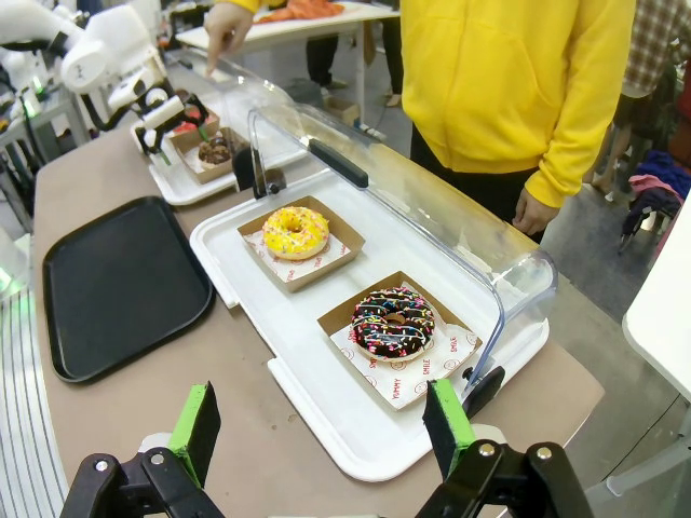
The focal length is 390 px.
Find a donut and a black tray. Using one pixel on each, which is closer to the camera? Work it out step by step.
Donut: pixel (392, 323), depth ≈ 45.2 cm
Black tray: pixel (125, 281), depth ≈ 56.0 cm
Comparison: 45.2 < 56.0
Closer: donut
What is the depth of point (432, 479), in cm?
32.8
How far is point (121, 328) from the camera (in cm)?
50.0
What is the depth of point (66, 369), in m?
0.46
